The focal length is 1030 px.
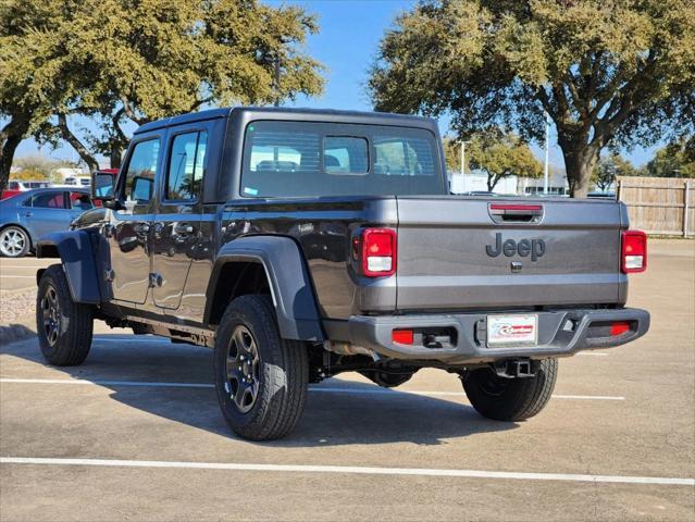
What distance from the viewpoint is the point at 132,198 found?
8250 mm

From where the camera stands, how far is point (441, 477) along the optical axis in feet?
18.1

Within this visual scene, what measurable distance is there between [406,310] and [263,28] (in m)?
31.4

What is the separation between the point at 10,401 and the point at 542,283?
398 centimetres

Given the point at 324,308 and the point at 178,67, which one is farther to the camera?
the point at 178,67

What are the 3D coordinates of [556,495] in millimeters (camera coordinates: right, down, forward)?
(1056, 1185, 5207)

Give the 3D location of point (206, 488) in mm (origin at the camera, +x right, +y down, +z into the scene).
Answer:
(-719, 1159, 5238)

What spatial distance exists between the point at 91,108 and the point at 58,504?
32180mm

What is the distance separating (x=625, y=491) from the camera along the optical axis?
5.31 metres

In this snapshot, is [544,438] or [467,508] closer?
[467,508]

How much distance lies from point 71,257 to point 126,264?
88cm

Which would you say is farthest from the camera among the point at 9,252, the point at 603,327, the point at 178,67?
the point at 178,67

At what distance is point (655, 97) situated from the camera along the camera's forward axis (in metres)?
31.1

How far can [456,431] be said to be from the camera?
6.74 m

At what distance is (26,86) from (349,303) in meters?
30.5

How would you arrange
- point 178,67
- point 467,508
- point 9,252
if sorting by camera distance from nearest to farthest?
1. point 467,508
2. point 9,252
3. point 178,67

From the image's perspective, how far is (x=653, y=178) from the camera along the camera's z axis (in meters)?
37.9

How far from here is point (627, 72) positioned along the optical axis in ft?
100

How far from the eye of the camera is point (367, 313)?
546 centimetres

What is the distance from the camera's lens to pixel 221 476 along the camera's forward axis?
5477mm

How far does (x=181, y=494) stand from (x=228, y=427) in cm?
141

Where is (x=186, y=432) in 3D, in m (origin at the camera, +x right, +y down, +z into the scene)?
(-1.02, 1.09, 6.54)
